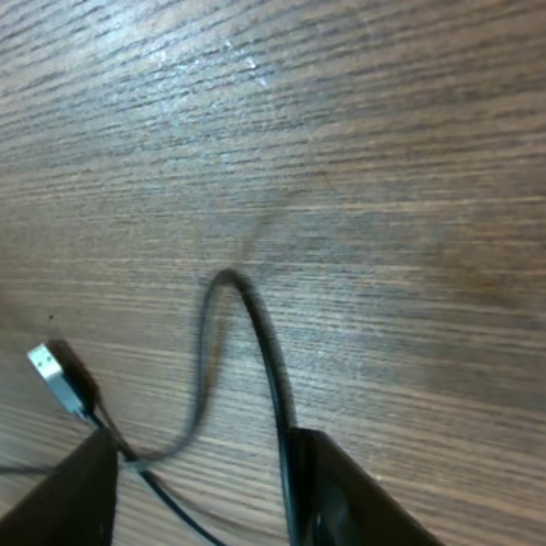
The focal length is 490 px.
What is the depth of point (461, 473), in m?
0.12
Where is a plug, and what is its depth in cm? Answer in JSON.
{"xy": [53, 358], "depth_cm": 20.1}
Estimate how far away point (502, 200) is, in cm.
9.0
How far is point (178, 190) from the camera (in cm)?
13.0
